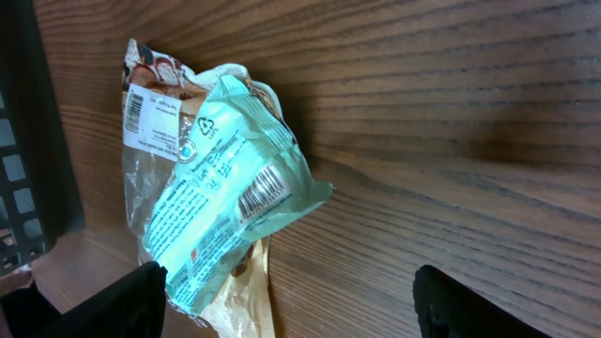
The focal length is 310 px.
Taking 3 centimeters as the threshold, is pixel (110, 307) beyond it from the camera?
Yes

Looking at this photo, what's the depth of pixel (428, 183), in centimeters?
From where the picture was taken, pixel (428, 183) is about 13.5 centimeters away.

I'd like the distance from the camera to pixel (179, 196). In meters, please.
Pixel (179, 196) is at a depth of 0.158 meters.

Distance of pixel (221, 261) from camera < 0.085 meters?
No

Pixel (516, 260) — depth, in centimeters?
Seen from the camera, pixel (516, 260) lies at a depth of 12.3 centimeters.

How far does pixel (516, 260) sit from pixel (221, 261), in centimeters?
Pixel (221, 261) and pixel (516, 260) are 13.1 centimeters apart.

